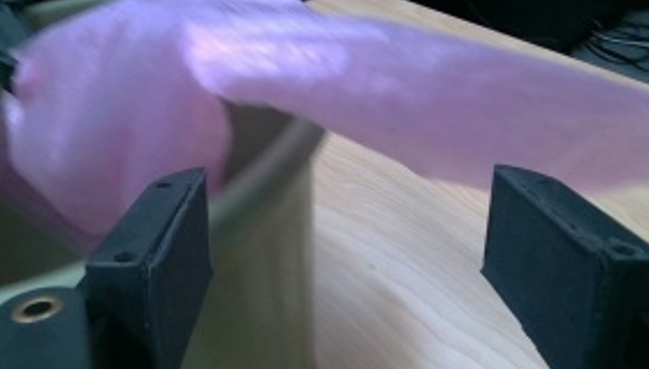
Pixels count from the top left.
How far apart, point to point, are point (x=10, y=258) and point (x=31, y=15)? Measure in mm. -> approx 130 millimetres
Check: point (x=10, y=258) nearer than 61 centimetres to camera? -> yep
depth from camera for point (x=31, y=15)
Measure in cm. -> That's 25.5 centimetres.
